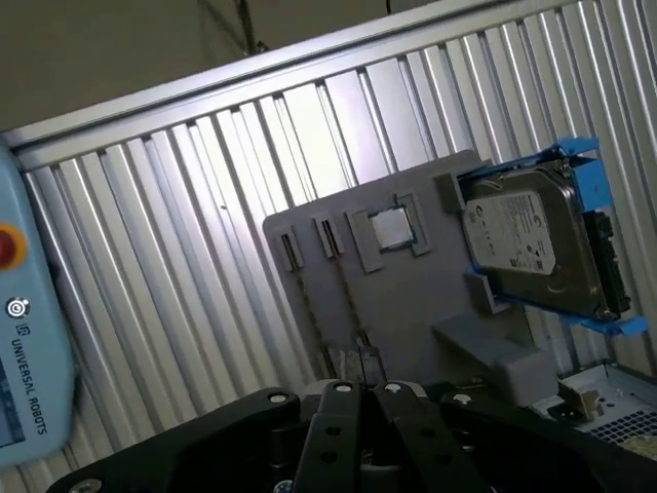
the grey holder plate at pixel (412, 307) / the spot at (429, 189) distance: 109 millimeters.
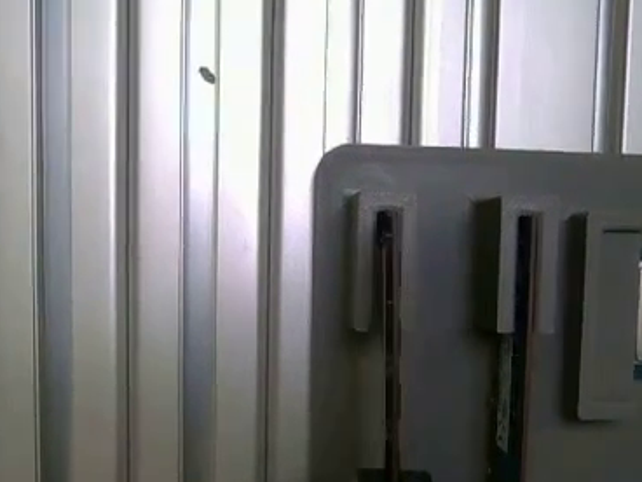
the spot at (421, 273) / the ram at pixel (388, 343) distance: 25 millimeters.
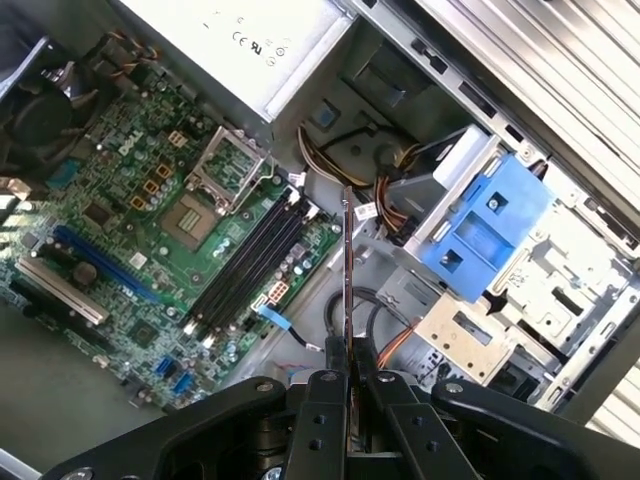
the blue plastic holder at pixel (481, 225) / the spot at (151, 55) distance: 270 millimeters.
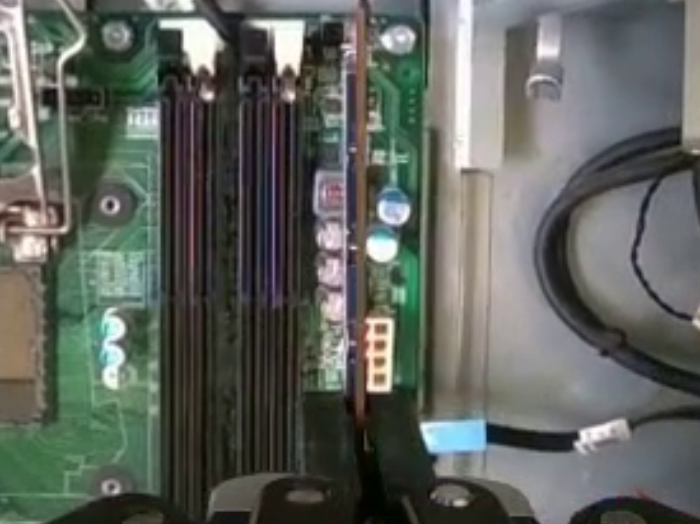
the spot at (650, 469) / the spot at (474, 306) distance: 68 millimeters.
